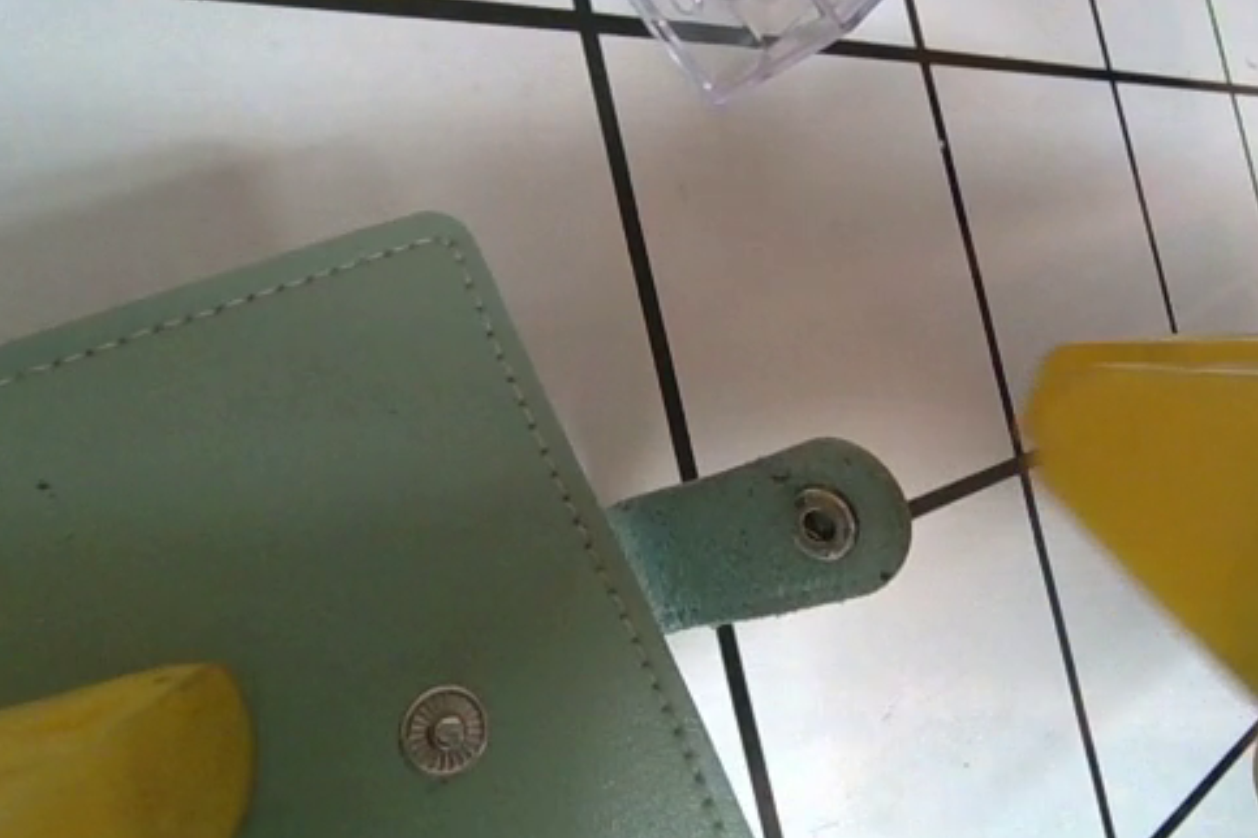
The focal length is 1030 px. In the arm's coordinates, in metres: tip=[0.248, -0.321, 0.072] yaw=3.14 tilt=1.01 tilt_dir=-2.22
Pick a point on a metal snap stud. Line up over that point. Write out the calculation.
Metal snap stud: pixel (444, 729)
Where the gripper would land: (629, 713)
Error right in the picture ≈ -0.016 m
Error up in the picture ≈ -0.001 m
Picture right, in the arm's axes = (cos(yaw), sin(yaw)) = (cos(3.14), sin(3.14)) = (-1.000, 0.002)
Picture up, in the arm's axes = (-sin(yaw), cos(yaw)) = (-0.002, -1.000)
Move = error right · picture right + error up · picture up = -0.016 · (-1.000, 0.002) + (-0.001) · (-0.002, -1.000) = (0.016, 0.001) m
Target = tip + move = (0.248, -0.321) + (0.016, 0.001) = (0.264, -0.320) m
Distance to move = √(0.016² + 0.001²) = 0.016 m
Already lined up (within 0.02 m)? 0.016 < 0.02, so yes
